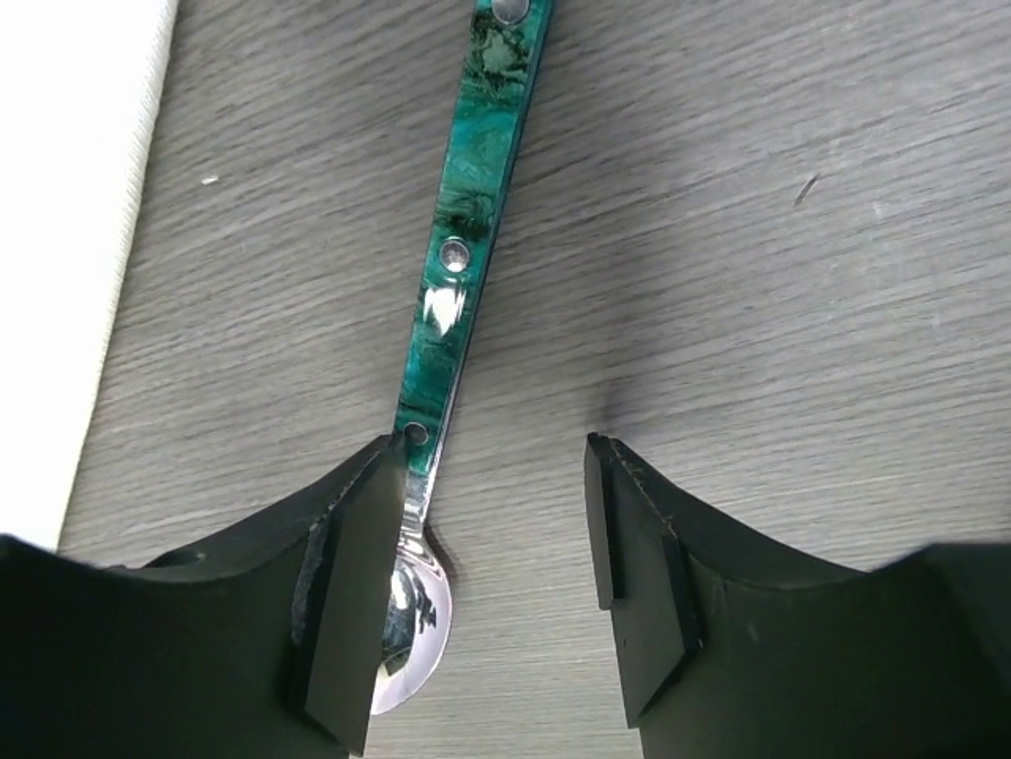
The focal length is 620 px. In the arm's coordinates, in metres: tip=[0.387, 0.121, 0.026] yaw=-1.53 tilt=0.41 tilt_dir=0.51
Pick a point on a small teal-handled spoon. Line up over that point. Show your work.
Small teal-handled spoon: at (507, 27)
Spot straight below the gripper: (505, 427)
Error right in the image ≈ 0.003 m
Error up in the image ≈ 0.090 m
Image right, in the arm's axes = (cos(yaw), sin(yaw)) = (cos(-1.53), sin(-1.53)) = (0.041, -0.999)
Image up, in the arm's axes = (-sin(yaw), cos(yaw)) = (0.999, 0.041)
Move = error right × image right + error up × image up = 0.003 × (0.041, -0.999) + 0.090 × (0.999, 0.041) = (0.090, 0.001) m
Goal = tip + move = (0.387, 0.121) + (0.090, 0.001) = (0.477, 0.122) m
Length of the move = √(0.090² + 0.001²) = 0.090 m
Lined up before the move (within 0.02 m)? 0.090 ≥ 0.02, so no
